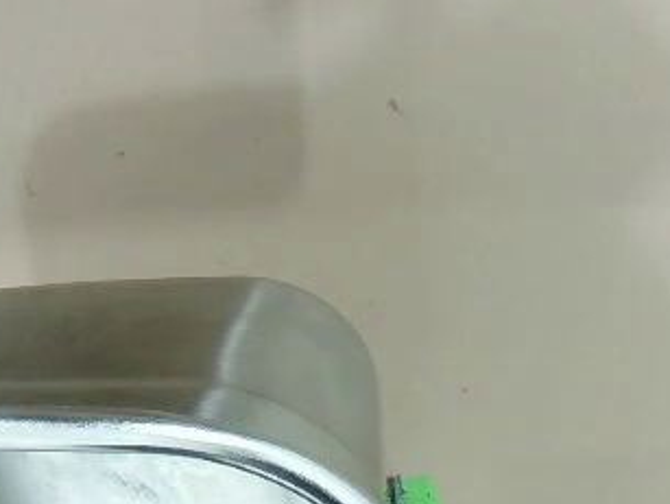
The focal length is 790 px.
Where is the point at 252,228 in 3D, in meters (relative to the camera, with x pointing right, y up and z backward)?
(-0.027, 0.008, -0.257)

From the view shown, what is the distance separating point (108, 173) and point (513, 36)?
5.38 inches

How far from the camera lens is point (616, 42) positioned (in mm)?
225

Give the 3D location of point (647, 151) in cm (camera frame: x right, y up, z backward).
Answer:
(9.6, 3.3, -23.3)

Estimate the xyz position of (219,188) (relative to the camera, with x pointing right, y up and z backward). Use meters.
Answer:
(-0.037, 0.021, -0.255)

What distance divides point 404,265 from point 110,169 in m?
0.10

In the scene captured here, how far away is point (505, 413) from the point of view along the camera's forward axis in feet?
0.87

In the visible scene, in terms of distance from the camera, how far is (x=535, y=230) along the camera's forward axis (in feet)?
0.81

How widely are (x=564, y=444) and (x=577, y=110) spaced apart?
0.385ft

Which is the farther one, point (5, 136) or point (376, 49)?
point (5, 136)

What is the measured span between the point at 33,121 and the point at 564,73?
0.566ft

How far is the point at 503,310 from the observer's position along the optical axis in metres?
0.26

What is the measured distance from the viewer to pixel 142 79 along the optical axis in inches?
9.74

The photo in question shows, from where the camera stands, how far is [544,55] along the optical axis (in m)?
0.23

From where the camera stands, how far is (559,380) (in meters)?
0.26

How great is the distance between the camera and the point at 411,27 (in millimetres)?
233

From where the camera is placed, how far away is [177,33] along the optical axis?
242 millimetres

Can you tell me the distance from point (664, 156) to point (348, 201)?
101mm

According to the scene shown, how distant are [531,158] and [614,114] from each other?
1.16 inches
